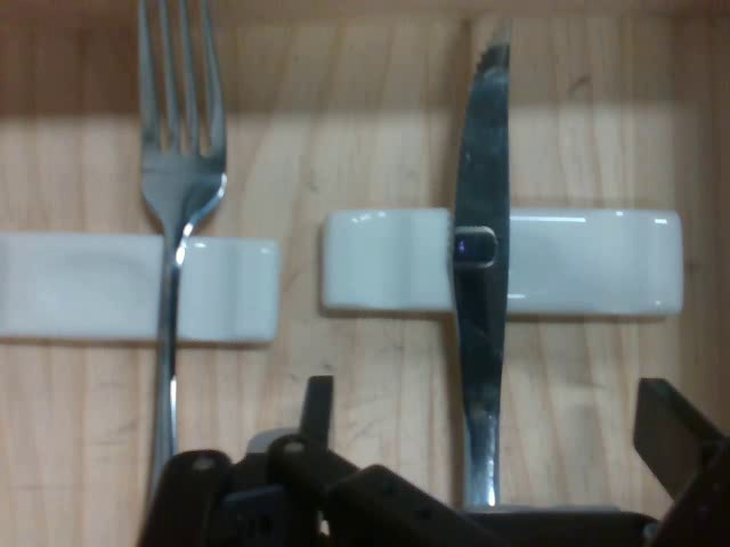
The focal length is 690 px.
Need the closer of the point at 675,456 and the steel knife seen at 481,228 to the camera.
The nearer one is the point at 675,456.
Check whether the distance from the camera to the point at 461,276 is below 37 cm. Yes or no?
Yes
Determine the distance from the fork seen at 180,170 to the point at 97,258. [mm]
Best guess: 40 mm.
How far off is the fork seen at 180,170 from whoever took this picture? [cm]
Estimated at 23.4 cm.
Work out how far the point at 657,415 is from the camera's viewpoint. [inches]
Estimated at 6.2 in.
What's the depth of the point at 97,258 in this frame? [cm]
Looks like 23.0 cm.
